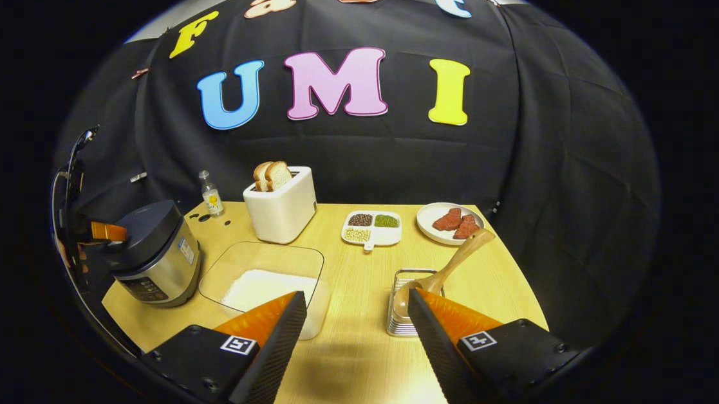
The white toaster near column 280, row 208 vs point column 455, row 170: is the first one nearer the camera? Yes
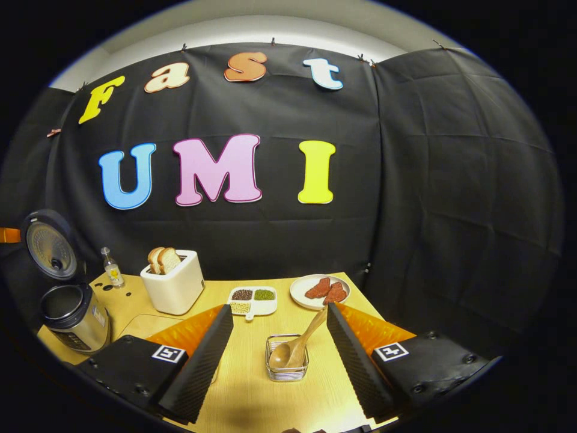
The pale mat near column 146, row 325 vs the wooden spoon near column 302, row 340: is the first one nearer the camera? No
